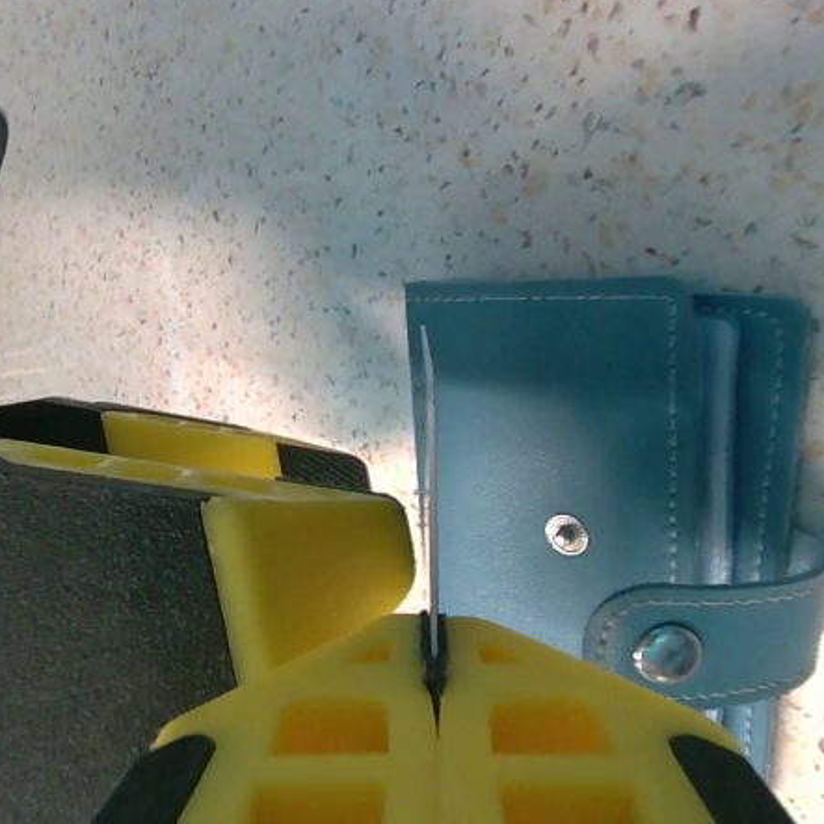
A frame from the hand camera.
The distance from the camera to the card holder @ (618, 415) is 13 cm.
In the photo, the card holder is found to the right of the gripper.
